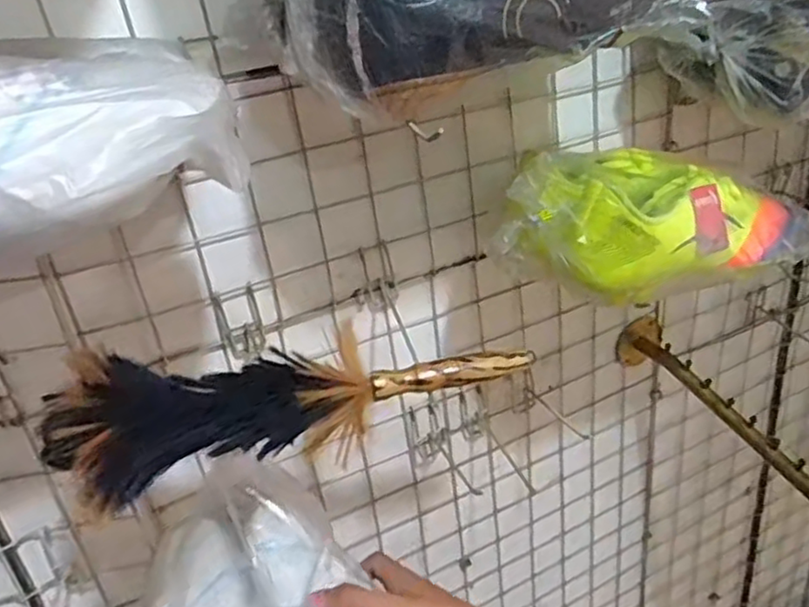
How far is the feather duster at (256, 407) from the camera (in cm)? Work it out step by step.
Edges: (43, 416), (531, 366)
True size: about 33.3 cm
Size in the image = sqrt((531 - 43)^2 + (416 - 366)^2) = 491 px
Focal length: about 680 px
Depth = focal length * true size / size in the image = 680 * 33.3 / 491 = 46.1 cm
